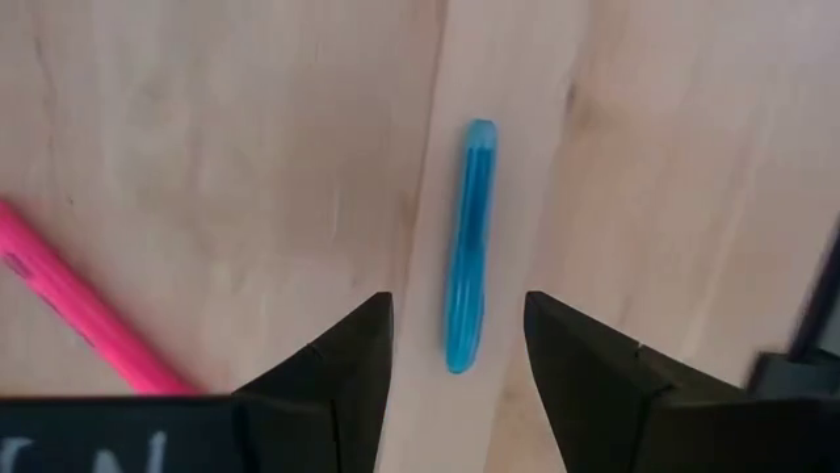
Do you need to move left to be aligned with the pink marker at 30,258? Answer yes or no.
yes
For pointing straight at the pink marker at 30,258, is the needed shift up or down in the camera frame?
up
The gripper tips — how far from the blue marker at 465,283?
1.5 inches
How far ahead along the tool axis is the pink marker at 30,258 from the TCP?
0.3 inches
